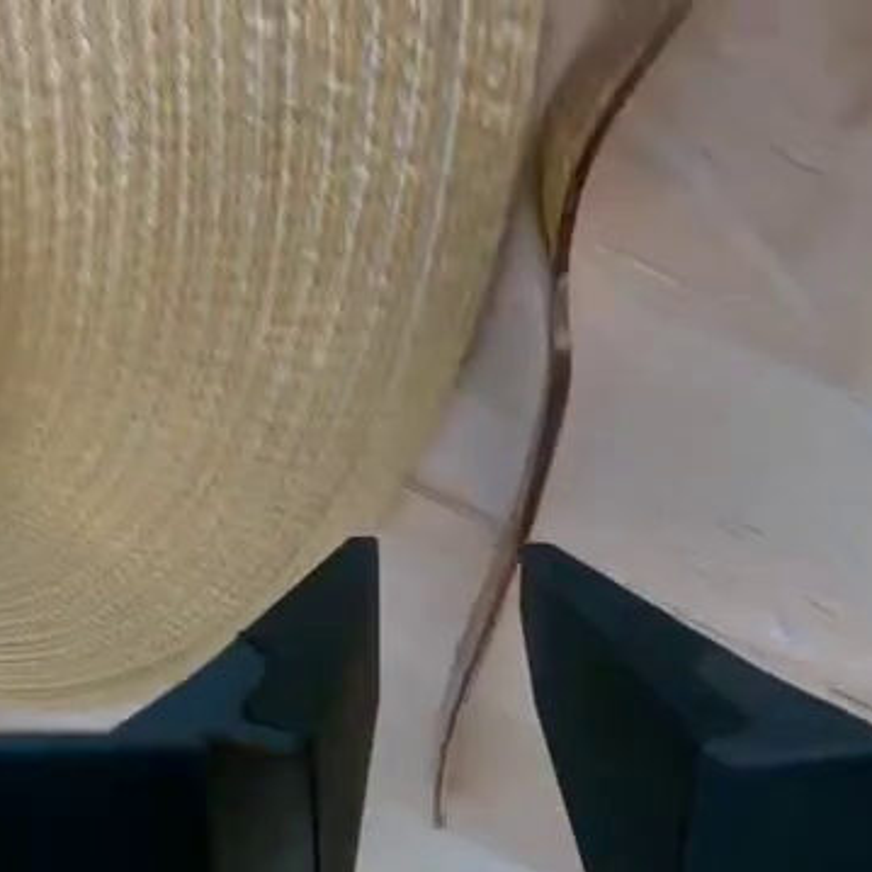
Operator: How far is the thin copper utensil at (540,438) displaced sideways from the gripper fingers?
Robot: 13 millimeters right.
